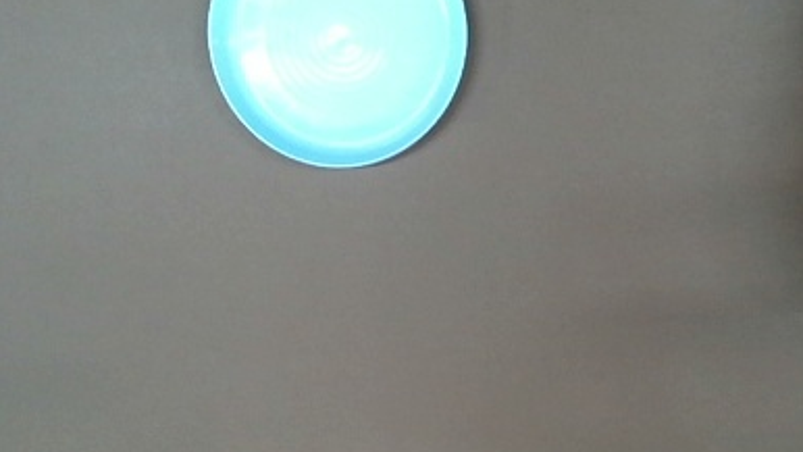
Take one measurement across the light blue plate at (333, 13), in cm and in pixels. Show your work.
True size ≈ 18.5 cm
Edges: (209, 33), (467, 33)
Size in the image = 467 - 209 = 258 px
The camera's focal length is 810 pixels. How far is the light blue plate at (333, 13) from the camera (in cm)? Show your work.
Depth = focal length * true size / size in the image = 810 * 18.5 / 258 = 58.1 cm
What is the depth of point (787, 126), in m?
0.587
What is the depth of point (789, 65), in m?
0.579
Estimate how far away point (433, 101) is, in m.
0.583
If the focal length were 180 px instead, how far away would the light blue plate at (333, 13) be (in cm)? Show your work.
Depth = focal length * true size / size in the image = 180 * 18.5 / 258 = 12.9 cm
